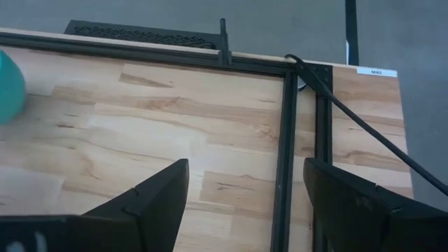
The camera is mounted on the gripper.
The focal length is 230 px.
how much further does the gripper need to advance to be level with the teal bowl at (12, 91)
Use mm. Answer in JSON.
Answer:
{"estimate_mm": 243}
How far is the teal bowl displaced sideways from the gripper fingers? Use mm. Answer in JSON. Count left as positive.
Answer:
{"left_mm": 334}
